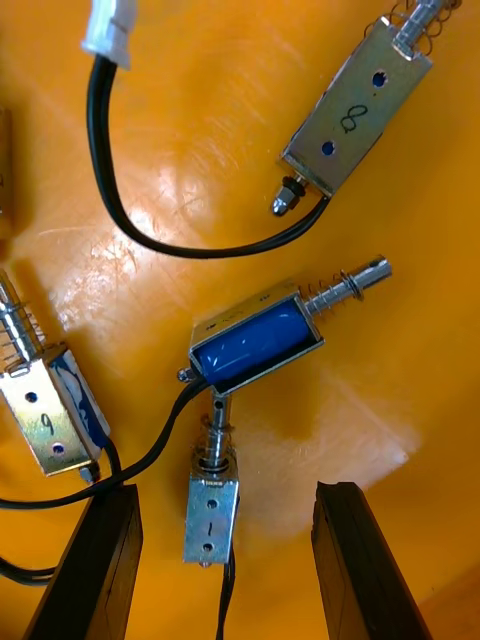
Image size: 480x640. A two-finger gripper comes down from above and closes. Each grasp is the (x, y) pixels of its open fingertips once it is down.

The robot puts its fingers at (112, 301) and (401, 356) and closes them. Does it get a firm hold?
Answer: Yes

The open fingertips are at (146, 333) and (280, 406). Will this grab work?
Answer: Yes

